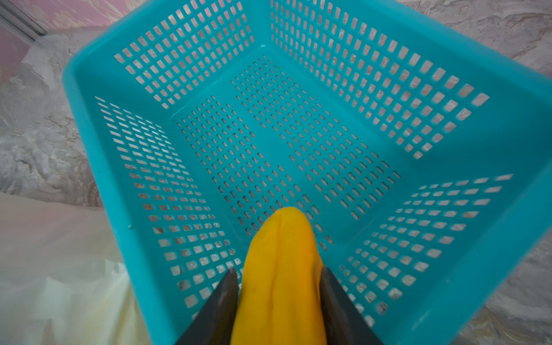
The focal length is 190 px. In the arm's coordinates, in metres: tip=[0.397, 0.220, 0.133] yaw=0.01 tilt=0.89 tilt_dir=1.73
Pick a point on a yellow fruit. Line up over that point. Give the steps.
Yellow fruit: pixel (279, 314)
Where the gripper would land: (275, 278)
Error right in the image ≈ 0.005 m
Error up in the image ≈ -0.010 m
Image right, in the arm's axes = (cos(yaw), sin(yaw)) = (cos(0.01), sin(0.01)) = (1.000, 0.010)
Image up, in the arm's axes = (-sin(yaw), cos(yaw)) = (-0.010, 1.000)
Move = error right * image right + error up * image up = 0.005 * (1.000, 0.010) + (-0.010) * (-0.010, 1.000) = (0.005, -0.010) m
New position = tip + move = (0.397, 0.220) + (0.005, -0.010) = (0.402, 0.210) m
Distance to move = sqrt(0.005^2 + (-0.010)^2) = 0.011 m
Lined up before moving (within 0.02 m)? 0.011 < 0.02, so yes
